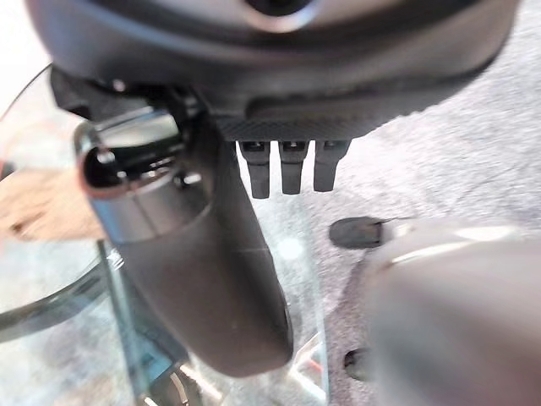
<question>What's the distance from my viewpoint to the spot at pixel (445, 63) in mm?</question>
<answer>53</answer>
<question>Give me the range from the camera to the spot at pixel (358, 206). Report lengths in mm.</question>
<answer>595</answer>
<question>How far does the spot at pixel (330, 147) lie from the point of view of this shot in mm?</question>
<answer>114</answer>
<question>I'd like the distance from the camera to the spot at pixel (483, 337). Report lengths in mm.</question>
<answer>122</answer>
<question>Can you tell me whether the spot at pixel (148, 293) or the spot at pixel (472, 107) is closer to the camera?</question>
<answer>spot at pixel (148, 293)</answer>
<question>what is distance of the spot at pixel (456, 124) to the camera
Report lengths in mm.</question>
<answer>574</answer>
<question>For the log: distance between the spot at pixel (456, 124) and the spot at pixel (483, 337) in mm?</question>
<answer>608</answer>
